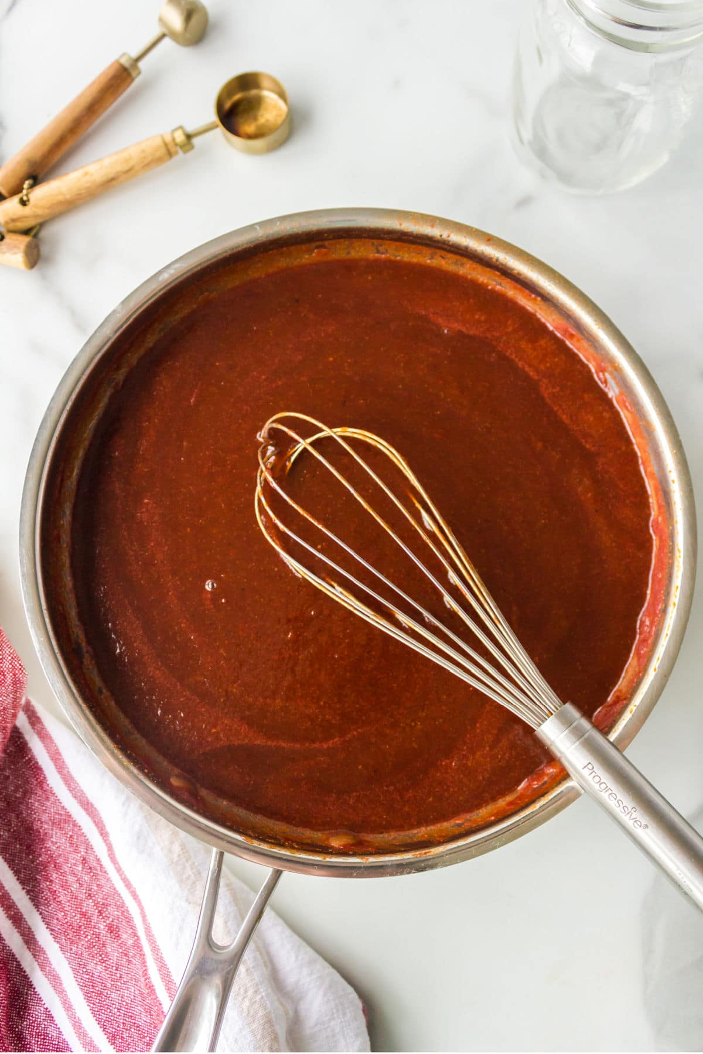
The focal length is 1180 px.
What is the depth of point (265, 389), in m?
0.492
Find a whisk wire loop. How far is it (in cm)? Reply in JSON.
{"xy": [439, 543], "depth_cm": 48.7}
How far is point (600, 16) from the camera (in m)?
0.448
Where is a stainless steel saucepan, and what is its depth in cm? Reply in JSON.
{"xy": [450, 848], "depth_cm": 45.9}
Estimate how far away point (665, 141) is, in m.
0.511
